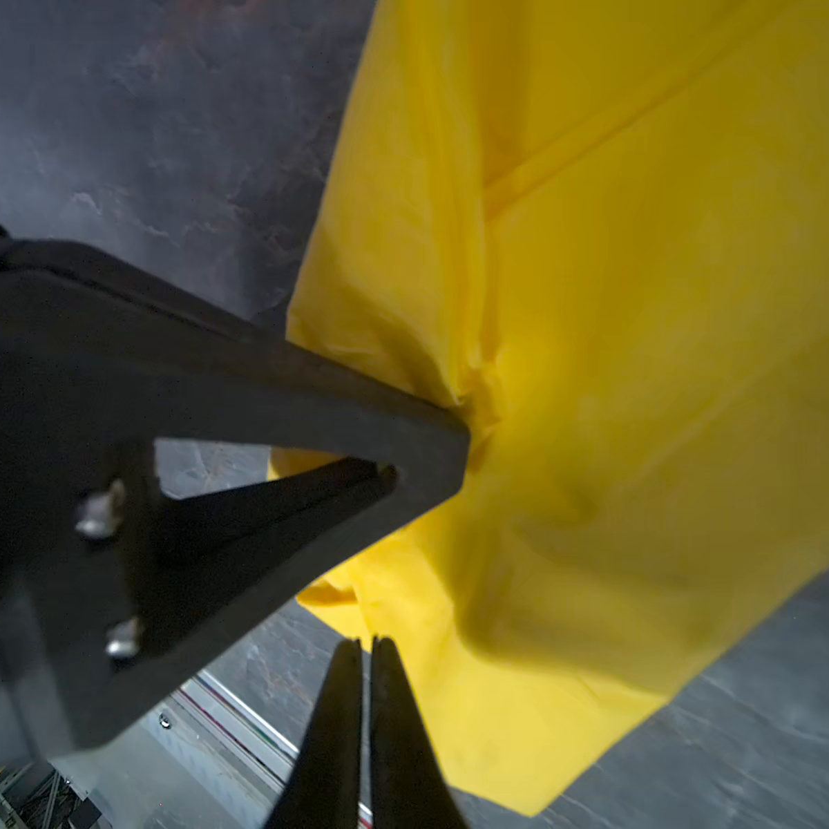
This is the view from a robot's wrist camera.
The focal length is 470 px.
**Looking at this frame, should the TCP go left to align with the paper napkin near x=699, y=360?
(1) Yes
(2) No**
(2) No

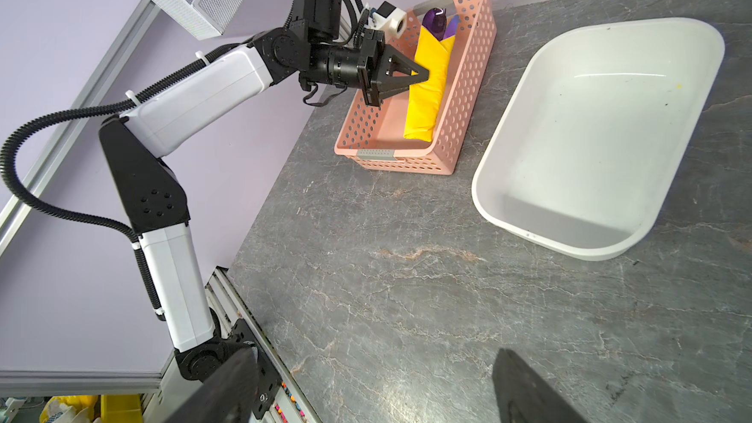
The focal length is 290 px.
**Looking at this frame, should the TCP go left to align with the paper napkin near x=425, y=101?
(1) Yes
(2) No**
(2) No

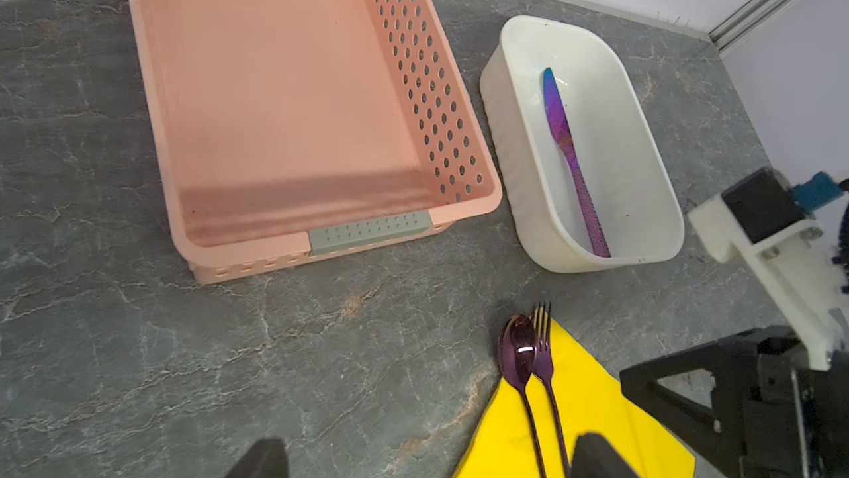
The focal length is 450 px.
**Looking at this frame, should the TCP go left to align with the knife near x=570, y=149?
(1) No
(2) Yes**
(1) No

